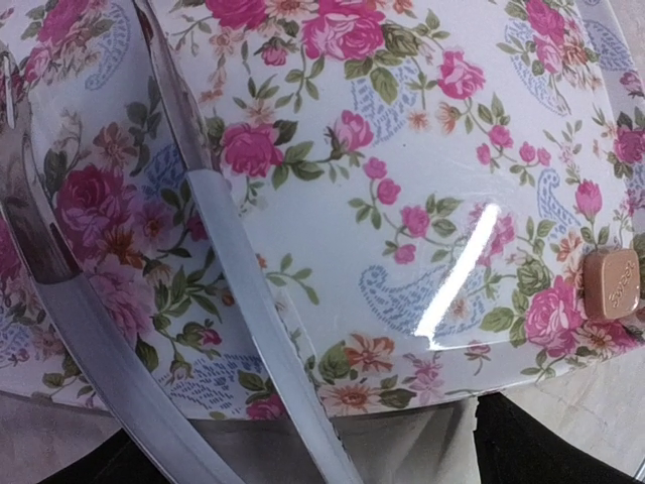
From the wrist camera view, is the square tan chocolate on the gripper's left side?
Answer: no
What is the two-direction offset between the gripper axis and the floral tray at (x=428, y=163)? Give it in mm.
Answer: right by 29 and up by 65
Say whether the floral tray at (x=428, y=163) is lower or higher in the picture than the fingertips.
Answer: higher
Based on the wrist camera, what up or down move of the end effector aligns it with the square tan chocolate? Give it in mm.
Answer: up by 37
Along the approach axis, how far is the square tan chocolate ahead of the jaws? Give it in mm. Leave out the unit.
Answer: 16
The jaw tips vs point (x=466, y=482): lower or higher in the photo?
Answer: higher
